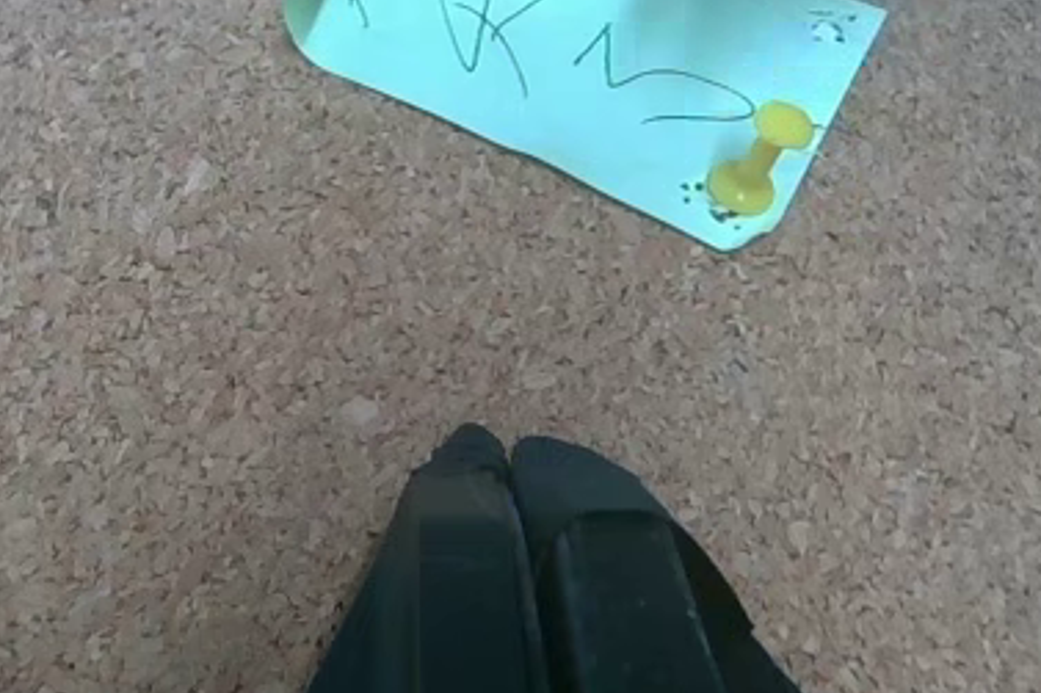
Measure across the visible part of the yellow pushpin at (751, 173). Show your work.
Real size ≈ 1.4 cm
Endpoints: (723, 209), (802, 112)
Size in pixels = sqrt((802 - 723)^2 + (209 - 112)^2) = 125 px
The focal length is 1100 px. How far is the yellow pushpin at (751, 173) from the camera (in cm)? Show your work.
Depth = focal length * real size / size in pixels = 1100 * 1.4 / 125 = 12.3 cm
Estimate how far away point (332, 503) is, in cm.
10.4
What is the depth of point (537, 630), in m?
0.07
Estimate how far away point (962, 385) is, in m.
0.12
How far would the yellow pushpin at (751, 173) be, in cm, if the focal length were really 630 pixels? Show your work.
Depth = focal length * real size / size in pixels = 630 * 1.4 / 125 = 7.1 cm
